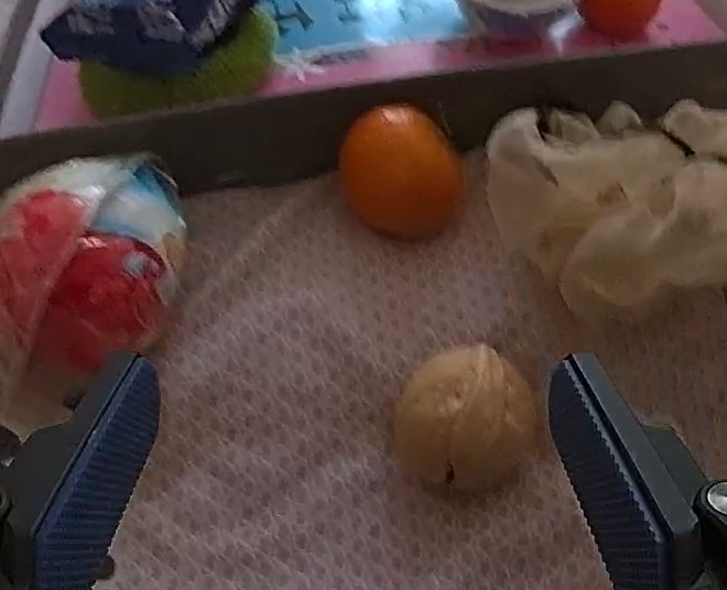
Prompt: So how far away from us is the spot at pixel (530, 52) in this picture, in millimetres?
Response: 246

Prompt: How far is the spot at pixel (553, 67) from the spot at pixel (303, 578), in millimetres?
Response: 163

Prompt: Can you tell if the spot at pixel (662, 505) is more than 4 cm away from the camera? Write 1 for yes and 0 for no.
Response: 1

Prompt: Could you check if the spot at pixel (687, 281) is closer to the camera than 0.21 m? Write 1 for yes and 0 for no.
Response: 1

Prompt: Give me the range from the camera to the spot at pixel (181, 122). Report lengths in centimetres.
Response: 19.1

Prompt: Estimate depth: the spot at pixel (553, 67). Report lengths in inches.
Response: 7.8

